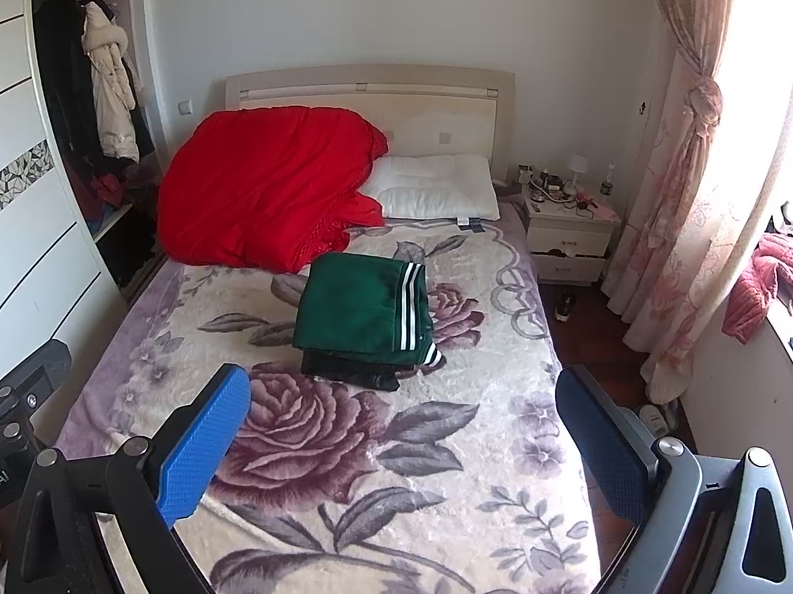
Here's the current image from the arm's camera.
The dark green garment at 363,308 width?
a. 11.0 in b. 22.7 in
a. 11.0 in
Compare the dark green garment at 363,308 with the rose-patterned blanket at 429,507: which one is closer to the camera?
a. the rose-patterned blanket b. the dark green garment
a. the rose-patterned blanket
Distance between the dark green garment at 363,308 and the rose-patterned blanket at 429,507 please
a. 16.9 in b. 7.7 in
a. 16.9 in
